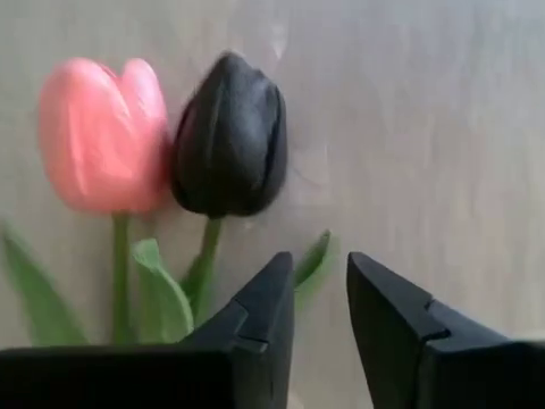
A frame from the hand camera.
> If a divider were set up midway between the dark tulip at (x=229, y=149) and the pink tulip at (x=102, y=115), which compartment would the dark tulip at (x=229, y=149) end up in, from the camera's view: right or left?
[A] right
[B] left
A
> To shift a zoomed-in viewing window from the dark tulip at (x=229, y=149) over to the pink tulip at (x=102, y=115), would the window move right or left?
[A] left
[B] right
A
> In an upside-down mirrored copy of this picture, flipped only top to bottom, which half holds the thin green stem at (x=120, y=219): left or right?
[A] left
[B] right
A
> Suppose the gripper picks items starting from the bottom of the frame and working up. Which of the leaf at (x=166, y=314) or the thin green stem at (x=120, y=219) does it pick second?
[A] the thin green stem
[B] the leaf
A
